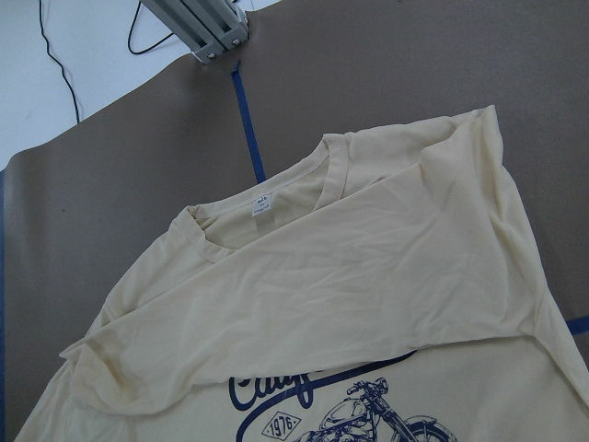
How far does the camera sit from the spot at (x=209, y=353)?
[A] 15.5 in
[B] 2.1 in
[C] 8.0 in
[D] 4.1 in
=> A
How far does the camera sit from the spot at (x=123, y=355)?
[A] 9.2 in
[B] 17.4 in
=> B
How far does the camera sit from the spot at (x=308, y=176)?
[A] 6.9 in
[B] 15.9 in
[C] 10.5 in
[D] 24.2 in
=> B
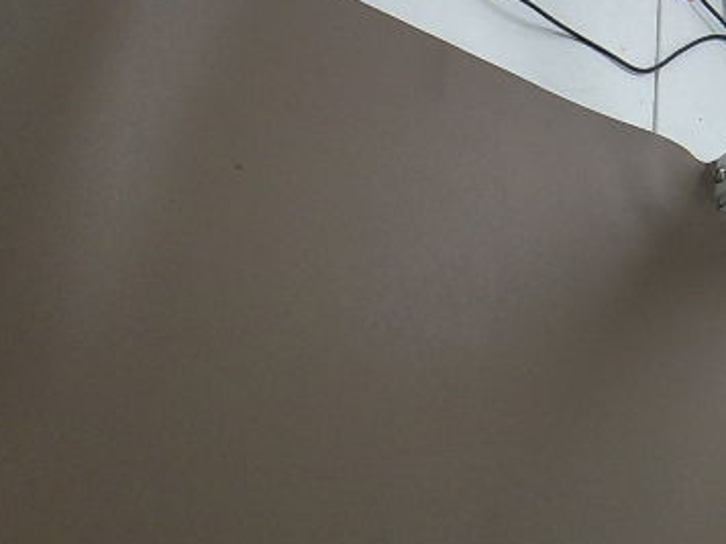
How far does the camera sit from the spot at (x=247, y=125)?
[A] 16.1 in
[B] 8.8 in
[C] 29.4 in
=> A
How far does the camera sit from the spot at (x=519, y=60)?
[A] 15.7 in
[B] 41.6 in
[C] 67.8 in
[D] 25.5 in
=> D
How far does the camera sit from the spot at (x=559, y=463)?
[A] 15.7 in
[B] 8.6 in
[C] 28.4 in
[D] 51.5 in
=> A
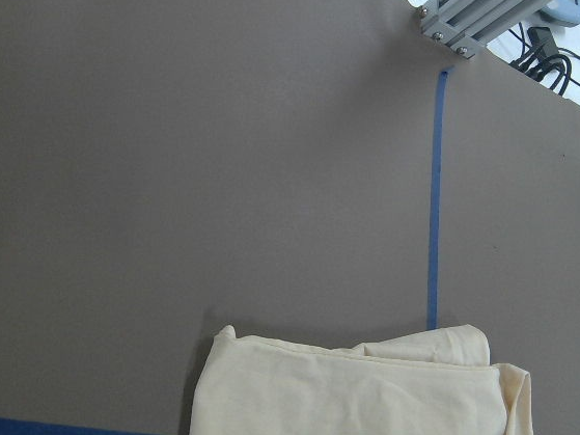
How far does the camera sit from the spot at (x=371, y=92)?
[A] 26.2 in
[B] 16.2 in
=> B
How far does the camera sit from the spot at (x=569, y=118)?
[A] 21.8 in
[B] 10.4 in
=> A
How far does the camera sit from the spot at (x=280, y=358)?
[A] 23.9 in
[B] 5.9 in
[C] 11.9 in
=> C
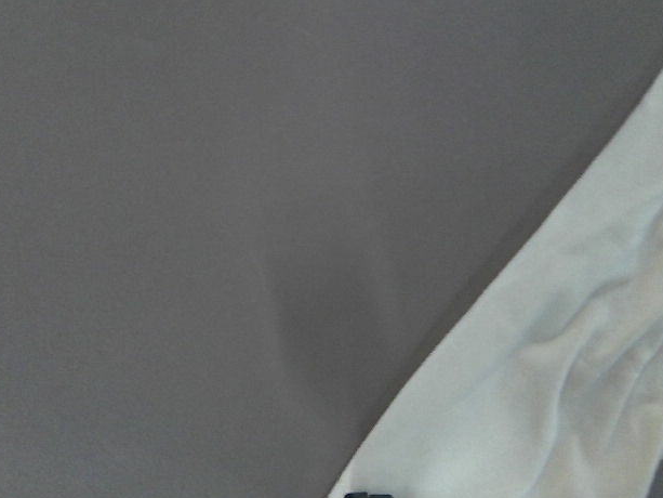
How far does the camera sit from the spot at (x=212, y=12)?
[A] 1.8 in
[B] 2.7 in
[C] 6.1 in
[D] 4.1 in
=> C
How far does the camera sit from the spot at (x=653, y=209)?
[A] 1.7 in
[B] 7.5 in
[C] 0.8 in
[D] 3.6 in
=> B
How far does the camera sit from the spot at (x=467, y=34)?
[A] 2.4 in
[B] 1.4 in
[C] 6.8 in
[D] 4.1 in
=> C
